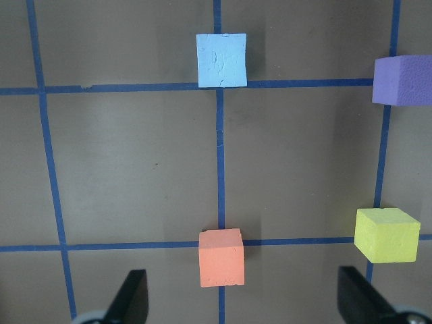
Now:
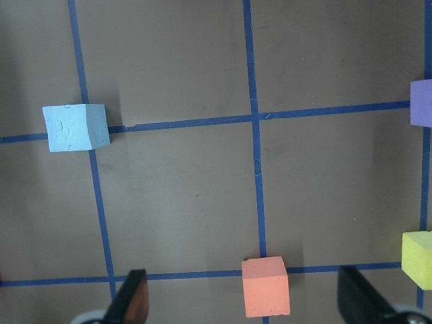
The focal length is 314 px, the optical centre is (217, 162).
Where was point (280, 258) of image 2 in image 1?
[238, 230]
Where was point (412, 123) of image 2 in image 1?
[373, 101]
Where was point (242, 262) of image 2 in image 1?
[200, 234]
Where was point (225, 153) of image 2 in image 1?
[187, 121]
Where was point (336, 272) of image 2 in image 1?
[292, 245]
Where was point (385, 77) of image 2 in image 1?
[351, 53]
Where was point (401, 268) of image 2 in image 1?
[354, 243]
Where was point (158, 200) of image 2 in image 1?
[115, 167]
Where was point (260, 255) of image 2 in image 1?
[219, 227]
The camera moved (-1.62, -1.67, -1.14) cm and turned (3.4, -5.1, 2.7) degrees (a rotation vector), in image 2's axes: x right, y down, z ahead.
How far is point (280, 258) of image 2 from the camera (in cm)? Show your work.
In image 1: (238, 230)
Lens distortion: small
Without the rotation = (238, 230) rotated by (-3.4, 5.1, -2.7) degrees = (271, 249)
Shift in x = 271 − 280 = -9 px, too small to triangulate
Depth ≈ 47.2 cm
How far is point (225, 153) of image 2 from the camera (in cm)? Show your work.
In image 1: (187, 121)
Lens distortion: small
Without the rotation = (187, 121) rotated by (-3.4, 5.1, -2.7) degrees = (214, 141)
Shift in y = 141 − 153 = -12 px
Pixels from centre = 141 − 162 = -21 px
Depth = (focal length × move down − pixels from centre × move ahead) ÷ shift = (314 × (-1.67) − (-21) × (-1.14)) ÷ (-12) = (-524.38 − 23.94) ÷ (-12) = -548.32 ÷ (-12) = 45.7 cm
